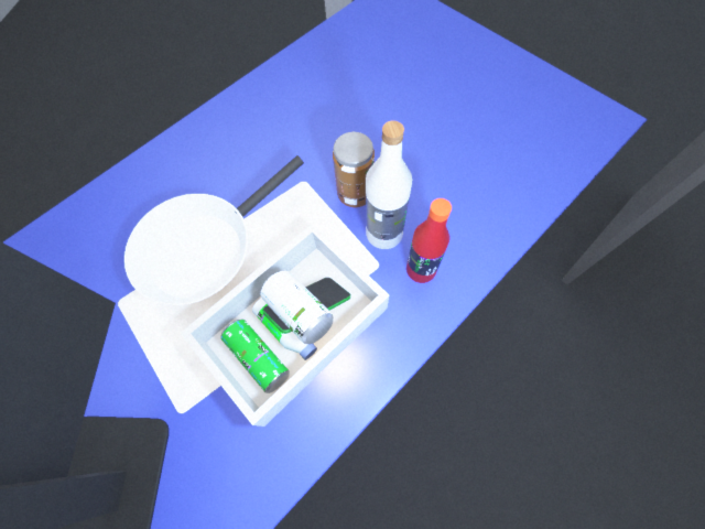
Query: I want to know how far the bottle seen at 430,243 is from the camera.
Result: Approximately 0.633 m
Query: Please determine how far apart pixel 415,420 and the bottle seen at 430,243 are.
Result: Approximately 1.089 m
Query: How far is the pan seen at 193,244 from where the picture was taken?
Result: Approximately 0.819 m
Query: Find the distance between the can seen at 296,306 and the camera.
Result: Approximately 0.632 m
Query: Out of pixel 576,369 and pixel 68,165, which is closer in?
Result: Pixel 576,369
Query: How far is pixel 415,420 from where the picture was taken?
Result: Approximately 1.514 m
